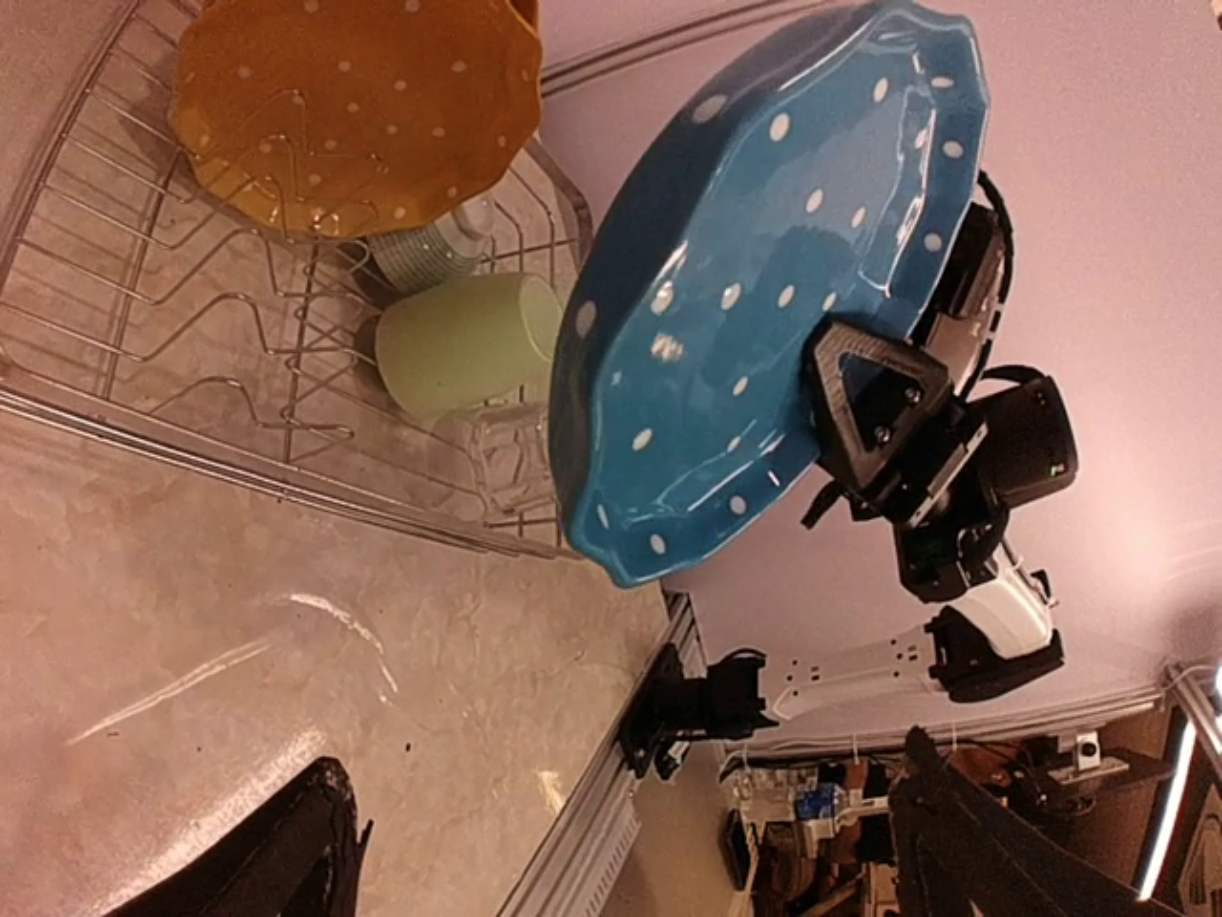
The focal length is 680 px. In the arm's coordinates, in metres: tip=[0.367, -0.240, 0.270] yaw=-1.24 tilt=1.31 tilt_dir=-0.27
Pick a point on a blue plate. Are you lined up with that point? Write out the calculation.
Blue plate: pixel (804, 195)
Going straight down, the gripper lands at: (46, 715)
Error right in the picture ≈ 0.032 m
Error up in the picture ≈ 0.140 m
Picture right, in the arm's axes = (cos(yaw), sin(yaw)) = (cos(-1.24), sin(-1.24)) = (0.325, -0.946)
Picture up, in the arm's axes = (-sin(yaw), cos(yaw)) = (0.946, 0.325)
Move = error right × picture right + error up × picture up = 0.032 × (0.325, -0.946) + 0.140 × (0.946, 0.325) = (0.143, 0.015) m
Goal = tip + move = (0.367, -0.240) + (0.143, 0.015) = (0.510, -0.225) m
Distance to move = √(0.143² + 0.015²) = 0.144 m
Lined up (within 0.02 m)? 0.144 ≥ 0.02, so no
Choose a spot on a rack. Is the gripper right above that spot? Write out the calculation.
Rack: pixel (184, 335)
Going straight down, the gripper lands at: (46, 715)
Error right in the picture ≈ 0.020 m
Error up in the picture ≈ 0.197 m
Picture right, in the arm's axes = (cos(yaw), sin(yaw)) = (cos(-1.24), sin(-1.24)) = (0.325, -0.946)
Picture up, in the arm's axes = (-sin(yaw), cos(yaw)) = (0.946, 0.325)
Move = error right × picture right + error up × picture up = 0.020 × (0.325, -0.946) + 0.197 × (0.946, 0.325) = (0.193, 0.045) m
Goal = tip + move = (0.367, -0.240) + (0.193, 0.045) = (0.560, -0.195) m
Distance to move = √(0.193² + 0.045²) = 0.198 m
Lined up (within 0.02 m)? 0.198 ≥ 0.02, so no
